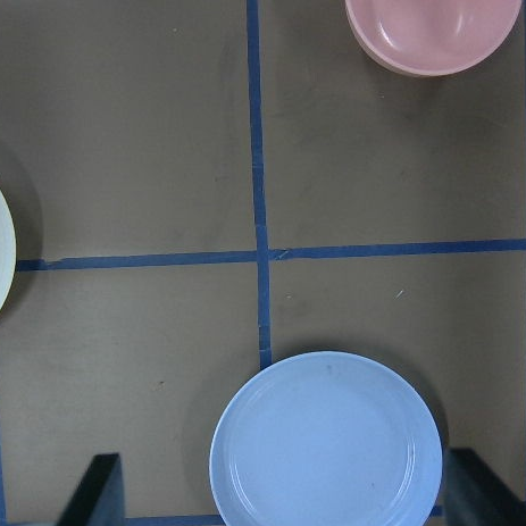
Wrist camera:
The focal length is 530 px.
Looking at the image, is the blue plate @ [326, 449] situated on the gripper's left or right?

right

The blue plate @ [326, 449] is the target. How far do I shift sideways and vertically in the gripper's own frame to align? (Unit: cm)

right by 6.4, then down by 13.5

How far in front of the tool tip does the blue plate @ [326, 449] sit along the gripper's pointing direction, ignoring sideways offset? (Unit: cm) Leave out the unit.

30.2

